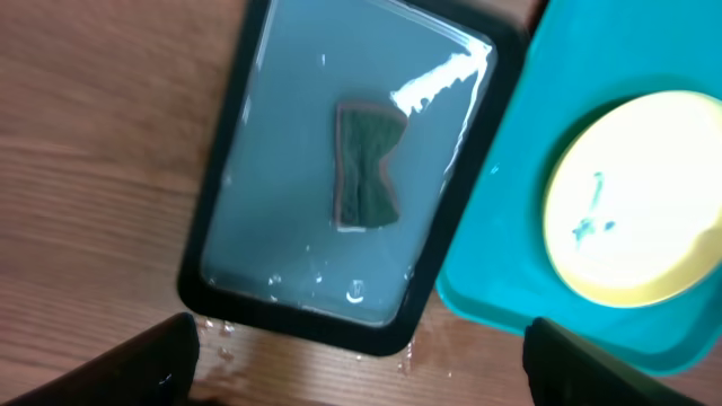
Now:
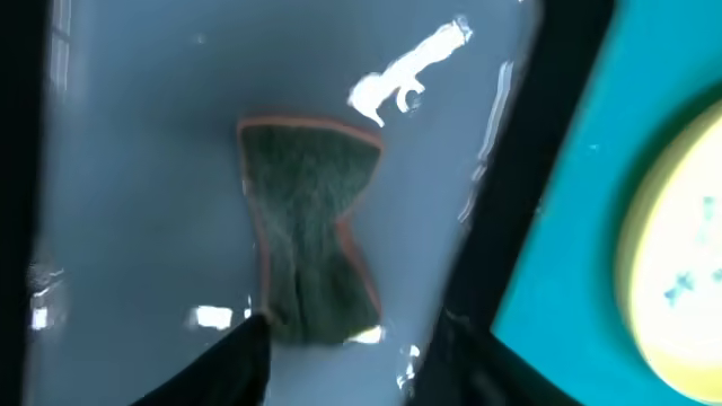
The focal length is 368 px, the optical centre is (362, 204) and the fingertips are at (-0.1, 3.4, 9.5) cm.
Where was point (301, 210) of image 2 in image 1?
[365, 151]
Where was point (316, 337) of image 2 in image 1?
[365, 222]
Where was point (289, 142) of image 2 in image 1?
[362, 116]
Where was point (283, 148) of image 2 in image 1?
[360, 120]
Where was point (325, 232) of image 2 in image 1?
[375, 165]
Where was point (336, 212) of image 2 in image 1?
[381, 155]
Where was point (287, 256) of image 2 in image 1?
[354, 176]
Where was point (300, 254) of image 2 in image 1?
[362, 175]
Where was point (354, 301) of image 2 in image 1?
[386, 206]
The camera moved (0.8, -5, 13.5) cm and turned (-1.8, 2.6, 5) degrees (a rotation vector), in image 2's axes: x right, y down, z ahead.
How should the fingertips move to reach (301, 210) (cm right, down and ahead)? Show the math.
Match in image 1: (365, 151)
Lens distortion: small
Without the rotation = (365, 151) rotated by (1.8, -2.6, -5) degrees = (343, 140)
Shift in y = 140 - 210 = -70 px
Pixels from centre = 140 - 204 = -64 px
Depth = (focal length * move down - pixels from centre * move ahead) / shift = (368 * (-5) - (-64) * 13.5) / (-70) = (-1840 - (-864)) / (-70) = -976 / (-70) = 13.9 cm
Right of the camera = (x - centre x) * depth / focal length = (301 - 362) * 13.9 / 368 = -2.3 cm
Down from the camera = (y - centre y) * depth / focal length = (210 - 204) * 13.9 / 368 = 0.2 cm
Offset = (right, down, depth) - fingertips = (-2.3, 0.2, 13.9) - (-0.1, 3.4, 9.5) = (-2.2, -3.2, 4.4) cm
Is that point where the fingertips would close? no
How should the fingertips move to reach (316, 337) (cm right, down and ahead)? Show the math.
Match in image 1: (365, 222)
Lens distortion: small
Without the rotation = (365, 222) rotated by (1.8, -2.6, -5) degrees = (349, 211)
Shift in y = 211 - 337 = -126 px
Pixels from centre = 211 - 204 = 7 px
Depth = (focal length * move down - pixels from centre * move ahead) / shift = (368 * (-5) - 7 * 13.5) / (-126) = (-1840 - 94.5) / (-126) = -1934.5 / (-126) = 15.4 cm
Right of the camera = (x - centre x) * depth / focal length = (316 - 362) * 15.4 / 368 = -1.9 cm
Down from the camera = (y - centre y) * depth / focal length = (337 - 204) * 15.4 / 368 = 5.6 cm
Offset = (right, down, depth) - fingertips = (-1.9, 5.6, 15.4) - (-0.1, 3.4, 9.5) = (-1.8, 2.2, 5.9) cm
Is that point where the fingertips would close? no
